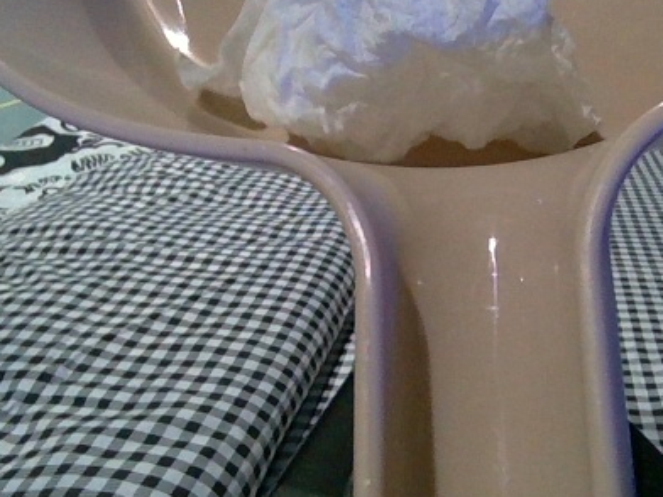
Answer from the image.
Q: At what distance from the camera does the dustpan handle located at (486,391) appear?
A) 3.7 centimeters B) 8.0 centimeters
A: B) 8.0 centimeters
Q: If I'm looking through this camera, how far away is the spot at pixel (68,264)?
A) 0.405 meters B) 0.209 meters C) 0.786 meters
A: C) 0.786 meters
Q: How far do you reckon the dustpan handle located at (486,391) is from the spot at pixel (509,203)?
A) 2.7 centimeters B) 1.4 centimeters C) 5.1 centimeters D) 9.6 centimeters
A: A) 2.7 centimeters
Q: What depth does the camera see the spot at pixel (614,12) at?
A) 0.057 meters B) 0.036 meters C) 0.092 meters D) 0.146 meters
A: D) 0.146 meters
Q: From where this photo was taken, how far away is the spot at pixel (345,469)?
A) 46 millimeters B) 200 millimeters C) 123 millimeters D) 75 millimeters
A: D) 75 millimeters
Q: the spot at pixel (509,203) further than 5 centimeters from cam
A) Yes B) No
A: A) Yes
